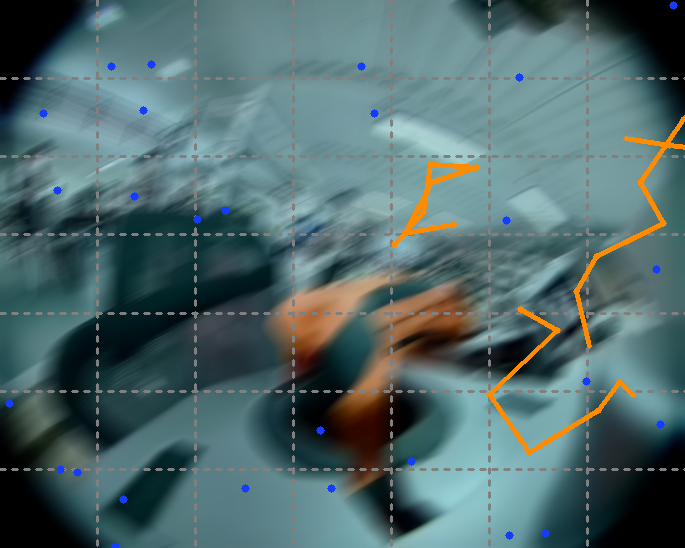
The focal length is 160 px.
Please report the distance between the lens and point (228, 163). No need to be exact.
73 cm, roughly.

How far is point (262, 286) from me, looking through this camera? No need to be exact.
About 37 cm.

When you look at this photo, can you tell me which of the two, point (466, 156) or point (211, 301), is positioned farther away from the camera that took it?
The more distant is point (466, 156).

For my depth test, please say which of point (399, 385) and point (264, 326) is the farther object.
Point (264, 326), it's more distant.

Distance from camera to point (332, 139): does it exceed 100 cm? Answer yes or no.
Yes.

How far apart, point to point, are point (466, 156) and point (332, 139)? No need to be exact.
Close to 230 cm.

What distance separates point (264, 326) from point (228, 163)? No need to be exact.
My estimate is 99 cm.

